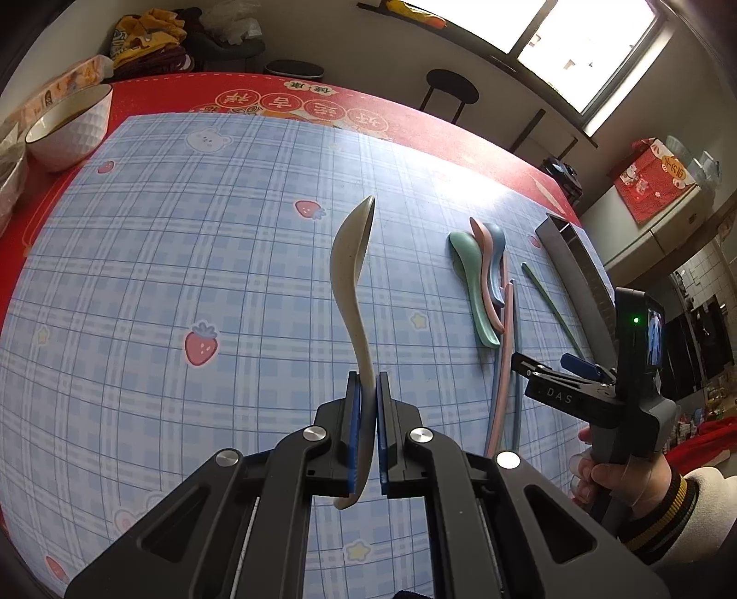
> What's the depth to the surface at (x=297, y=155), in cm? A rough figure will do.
About 29cm.
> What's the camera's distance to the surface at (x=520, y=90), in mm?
It's about 918mm away.
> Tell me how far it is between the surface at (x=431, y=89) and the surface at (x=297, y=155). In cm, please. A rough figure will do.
Straight line: 106cm.
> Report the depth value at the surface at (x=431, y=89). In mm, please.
Roughly 935mm.
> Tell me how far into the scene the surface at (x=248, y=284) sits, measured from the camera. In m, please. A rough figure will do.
That's 0.20m.
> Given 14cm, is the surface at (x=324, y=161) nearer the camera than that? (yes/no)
no
